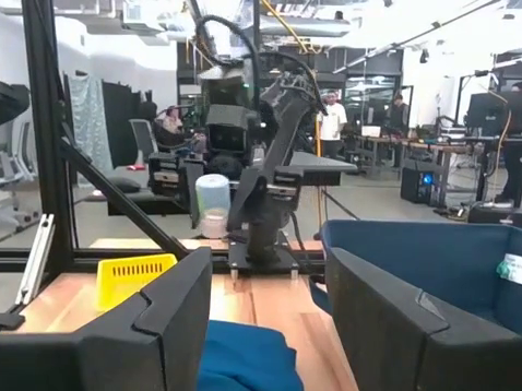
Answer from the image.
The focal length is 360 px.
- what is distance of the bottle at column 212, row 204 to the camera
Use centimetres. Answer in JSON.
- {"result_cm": 37.7}
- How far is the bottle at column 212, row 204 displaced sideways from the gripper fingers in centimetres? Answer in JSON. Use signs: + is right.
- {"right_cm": -4.2}
